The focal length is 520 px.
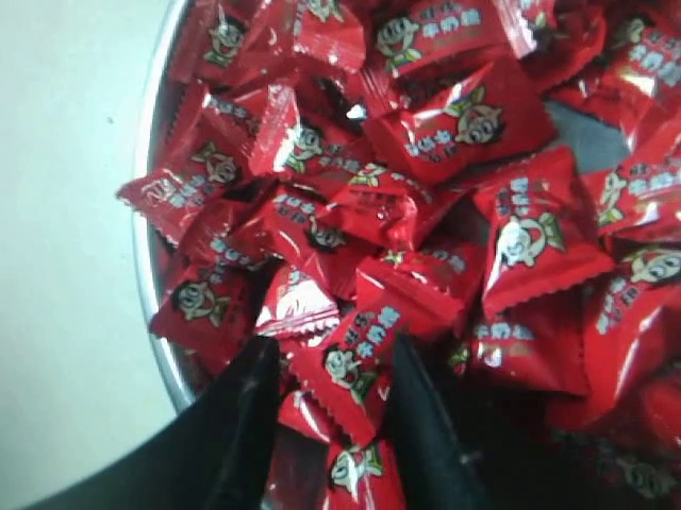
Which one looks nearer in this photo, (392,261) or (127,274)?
(392,261)

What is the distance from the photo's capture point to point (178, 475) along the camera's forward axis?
65 millimetres

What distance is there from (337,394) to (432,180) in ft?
0.203

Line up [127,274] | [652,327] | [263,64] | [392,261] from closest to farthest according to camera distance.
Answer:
[652,327]
[392,261]
[263,64]
[127,274]

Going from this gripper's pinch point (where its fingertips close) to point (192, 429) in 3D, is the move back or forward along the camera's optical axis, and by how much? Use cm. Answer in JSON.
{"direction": "back", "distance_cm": 4.3}

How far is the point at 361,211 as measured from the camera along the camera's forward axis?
14.2 cm

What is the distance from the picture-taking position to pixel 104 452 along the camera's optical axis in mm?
232

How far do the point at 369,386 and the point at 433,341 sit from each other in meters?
0.020

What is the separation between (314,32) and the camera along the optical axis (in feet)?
0.470

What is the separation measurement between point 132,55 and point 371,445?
205 mm

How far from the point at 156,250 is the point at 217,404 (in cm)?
9.4

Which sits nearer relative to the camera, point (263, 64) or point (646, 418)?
point (646, 418)

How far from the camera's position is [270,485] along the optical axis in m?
0.140

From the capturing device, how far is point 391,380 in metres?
0.119

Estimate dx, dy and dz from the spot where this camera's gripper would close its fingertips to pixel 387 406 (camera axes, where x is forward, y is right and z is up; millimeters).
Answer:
(6, 12, -11)

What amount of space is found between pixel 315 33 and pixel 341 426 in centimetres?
10.6

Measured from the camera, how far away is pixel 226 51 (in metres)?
0.171

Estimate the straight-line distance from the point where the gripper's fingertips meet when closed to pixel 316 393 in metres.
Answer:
0.025

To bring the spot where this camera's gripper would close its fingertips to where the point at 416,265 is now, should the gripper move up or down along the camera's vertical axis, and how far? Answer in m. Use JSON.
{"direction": "up", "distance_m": 0.023}

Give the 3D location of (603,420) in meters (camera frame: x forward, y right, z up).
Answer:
(0.107, 0.054, -0.039)

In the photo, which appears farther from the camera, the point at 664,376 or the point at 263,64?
the point at 263,64

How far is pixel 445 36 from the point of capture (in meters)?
0.132

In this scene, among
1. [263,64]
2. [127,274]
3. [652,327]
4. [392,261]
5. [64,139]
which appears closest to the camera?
[652,327]

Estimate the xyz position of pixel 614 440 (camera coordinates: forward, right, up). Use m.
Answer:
(0.109, 0.057, -0.043)

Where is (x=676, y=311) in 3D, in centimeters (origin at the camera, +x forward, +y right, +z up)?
(10.1, 6.4, -1.6)

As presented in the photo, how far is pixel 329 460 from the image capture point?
13.9cm
